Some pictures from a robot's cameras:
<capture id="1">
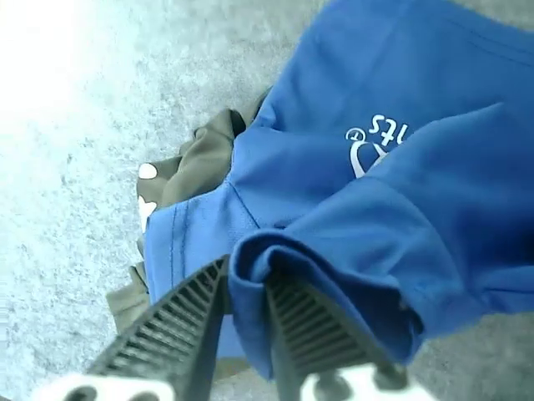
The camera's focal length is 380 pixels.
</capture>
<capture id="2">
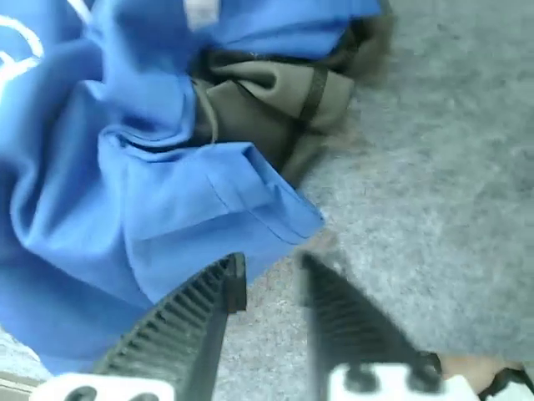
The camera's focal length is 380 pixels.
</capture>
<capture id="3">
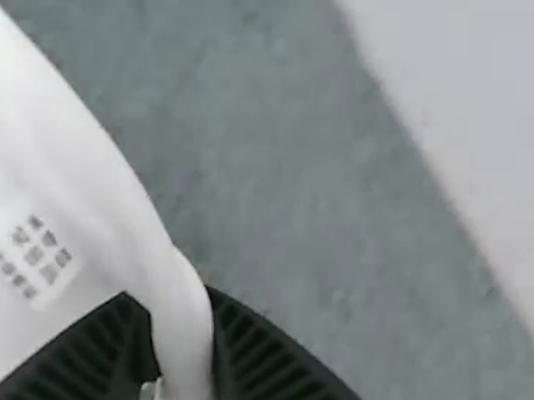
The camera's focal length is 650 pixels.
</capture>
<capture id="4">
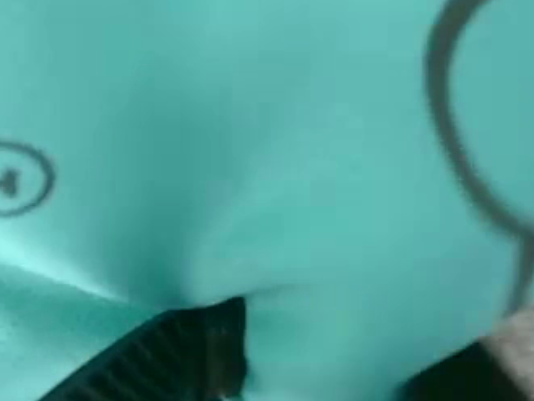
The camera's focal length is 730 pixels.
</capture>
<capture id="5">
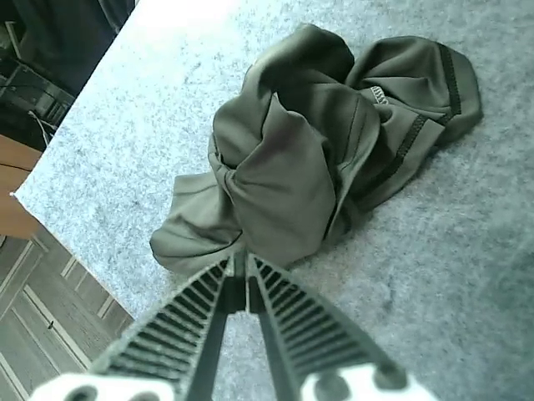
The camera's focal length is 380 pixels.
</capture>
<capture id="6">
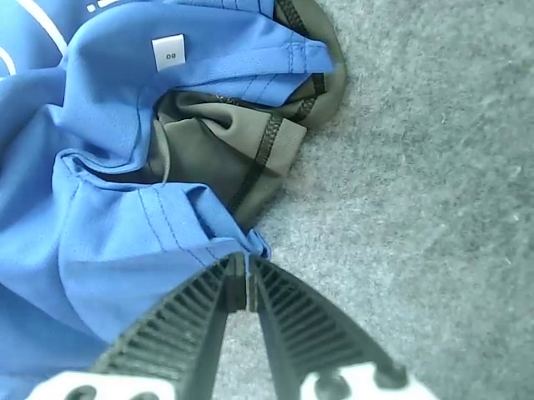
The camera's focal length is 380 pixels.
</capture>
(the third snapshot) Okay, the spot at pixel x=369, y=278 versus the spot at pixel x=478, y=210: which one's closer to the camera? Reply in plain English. Of the spot at pixel x=369, y=278 and the spot at pixel x=478, y=210, the lower depth value goes to the spot at pixel x=369, y=278.
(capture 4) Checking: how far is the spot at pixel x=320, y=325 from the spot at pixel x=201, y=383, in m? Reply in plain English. The real-world distance between the spot at pixel x=320, y=325 and the spot at pixel x=201, y=383 is approximately 0.021 metres.
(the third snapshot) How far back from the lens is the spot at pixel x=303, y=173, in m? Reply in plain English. The distance from the camera to the spot at pixel x=303, y=173 is 0.311 metres.
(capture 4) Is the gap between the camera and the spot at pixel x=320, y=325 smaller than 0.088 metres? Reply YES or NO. NO.
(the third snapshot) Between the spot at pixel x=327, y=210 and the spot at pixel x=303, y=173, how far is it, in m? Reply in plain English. Going straight from the spot at pixel x=303, y=173 to the spot at pixel x=327, y=210 covers 0.025 metres.
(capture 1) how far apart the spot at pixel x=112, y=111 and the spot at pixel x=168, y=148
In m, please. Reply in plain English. The 3D distance between the spot at pixel x=112, y=111 and the spot at pixel x=168, y=148 comes to 0.057 metres.
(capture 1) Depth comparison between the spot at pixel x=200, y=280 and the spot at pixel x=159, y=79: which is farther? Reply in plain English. Comparing how far the spot at pixel x=200, y=280 and the spot at pixel x=159, y=79 are from the camera, the farther is the spot at pixel x=159, y=79.
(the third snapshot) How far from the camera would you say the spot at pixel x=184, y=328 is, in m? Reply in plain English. From the look of it, the spot at pixel x=184, y=328 is 0.120 metres from the camera.
